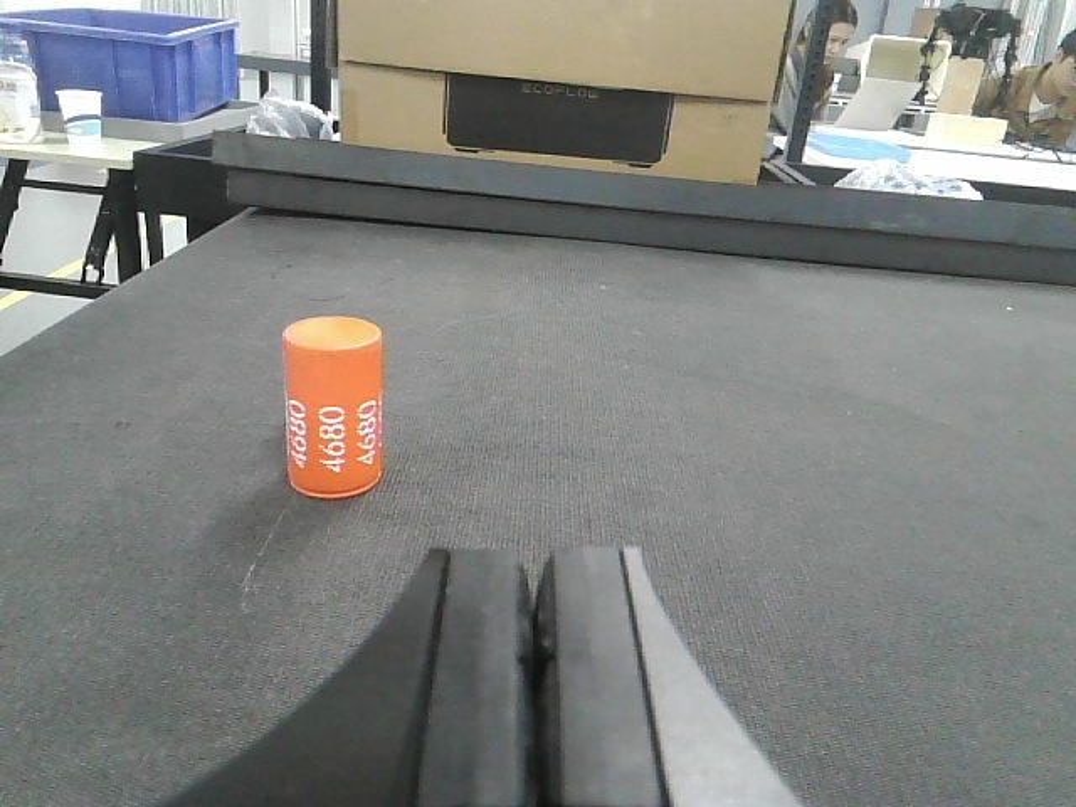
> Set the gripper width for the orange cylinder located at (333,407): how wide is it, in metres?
0.045 m
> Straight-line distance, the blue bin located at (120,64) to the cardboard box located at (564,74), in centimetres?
93.5 cm
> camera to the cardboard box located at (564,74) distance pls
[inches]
34.2 in
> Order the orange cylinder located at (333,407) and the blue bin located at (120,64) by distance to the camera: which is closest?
the orange cylinder
